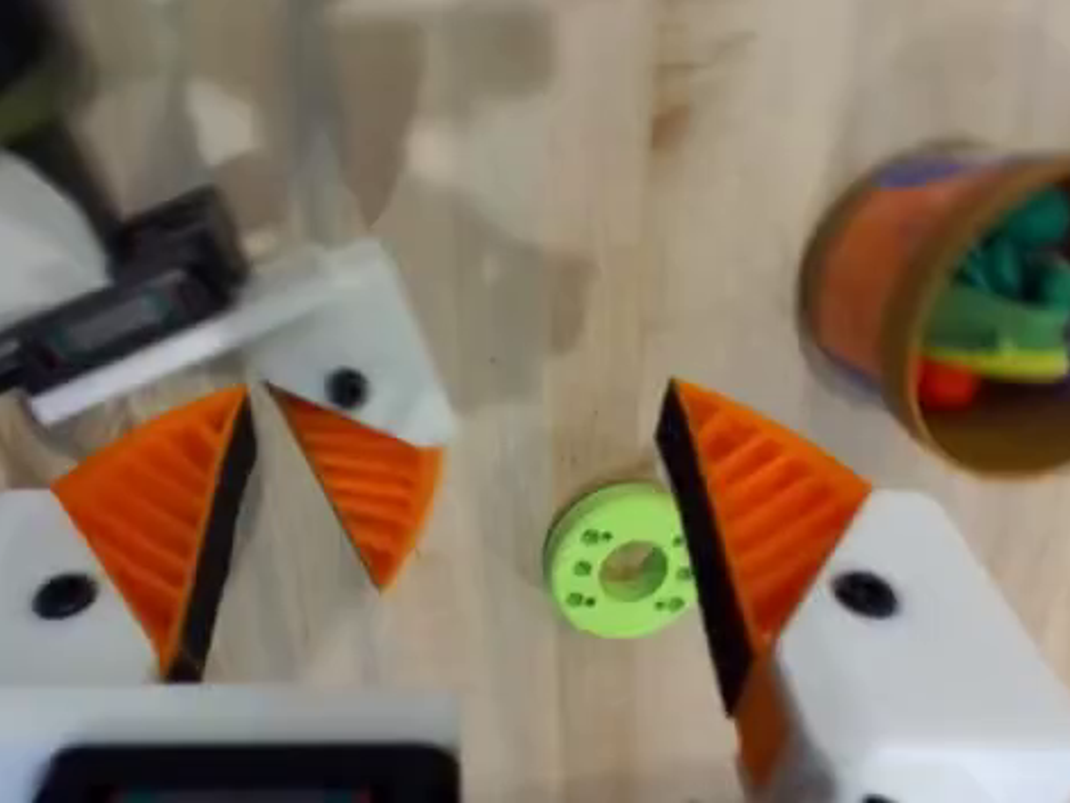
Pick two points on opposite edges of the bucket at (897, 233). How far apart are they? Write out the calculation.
True span ≈ 13.9 cm
Edges: (982, 149), (982, 471)
Apparent span = 471 - 149 = 322 px
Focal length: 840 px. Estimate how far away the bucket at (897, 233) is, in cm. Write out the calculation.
Distance = focal length * true span / apparent span = 840 * 13.9 / 322 = 36.3 cm
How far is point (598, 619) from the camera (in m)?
0.447
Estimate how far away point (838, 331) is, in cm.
38.1
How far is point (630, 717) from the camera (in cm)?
50.4
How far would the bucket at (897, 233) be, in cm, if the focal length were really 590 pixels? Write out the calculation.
Distance = focal length * true span / apparent span = 590 * 13.9 / 322 = 25.5 cm
